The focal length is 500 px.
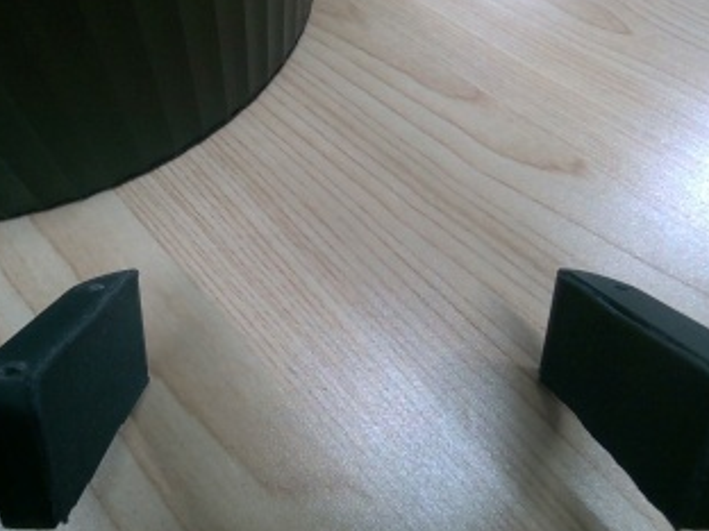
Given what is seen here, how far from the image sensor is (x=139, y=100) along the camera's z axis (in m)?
0.103

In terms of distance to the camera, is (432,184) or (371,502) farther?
(432,184)

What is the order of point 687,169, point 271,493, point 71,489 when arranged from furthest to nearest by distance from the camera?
point 687,169, point 271,493, point 71,489

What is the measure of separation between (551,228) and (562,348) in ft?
0.149

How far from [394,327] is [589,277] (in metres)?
0.039

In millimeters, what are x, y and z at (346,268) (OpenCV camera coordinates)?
(-2, 1, 114)

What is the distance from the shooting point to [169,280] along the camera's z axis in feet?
0.358

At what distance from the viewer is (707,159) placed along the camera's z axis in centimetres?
13.9

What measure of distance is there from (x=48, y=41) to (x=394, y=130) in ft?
0.277

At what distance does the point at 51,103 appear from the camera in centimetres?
9.0

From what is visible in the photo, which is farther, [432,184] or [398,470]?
[432,184]

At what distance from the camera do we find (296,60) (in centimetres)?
14.7

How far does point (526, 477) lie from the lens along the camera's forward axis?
0.316ft

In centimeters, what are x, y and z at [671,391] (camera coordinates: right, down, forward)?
(4.0, 1.6, 6.8)

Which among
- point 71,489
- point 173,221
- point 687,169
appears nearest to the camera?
point 71,489

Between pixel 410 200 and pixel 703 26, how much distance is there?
0.394ft

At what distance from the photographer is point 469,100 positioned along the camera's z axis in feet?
0.471

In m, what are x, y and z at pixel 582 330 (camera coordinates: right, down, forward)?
(0.036, 0.010, 0.083)

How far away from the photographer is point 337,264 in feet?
0.377

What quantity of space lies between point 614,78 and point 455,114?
51 mm

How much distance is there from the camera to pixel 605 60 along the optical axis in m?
0.156

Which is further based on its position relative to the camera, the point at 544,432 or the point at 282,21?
the point at 282,21
